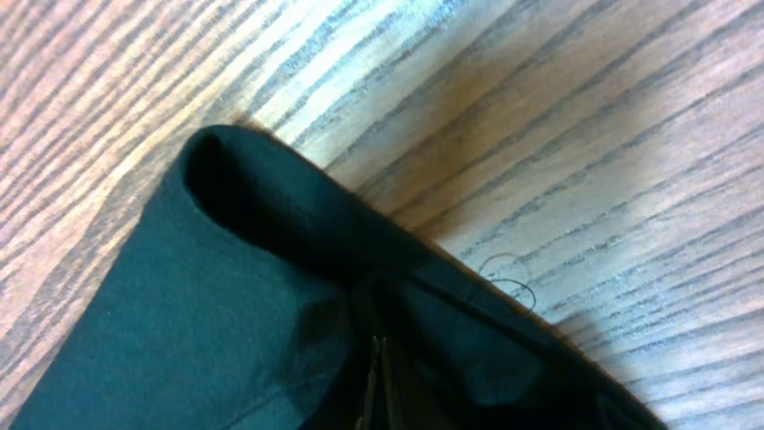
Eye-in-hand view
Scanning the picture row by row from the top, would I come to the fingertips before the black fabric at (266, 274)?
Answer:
no
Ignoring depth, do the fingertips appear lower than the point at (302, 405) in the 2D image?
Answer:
no
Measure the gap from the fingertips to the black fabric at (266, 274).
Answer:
approx 1.8 in
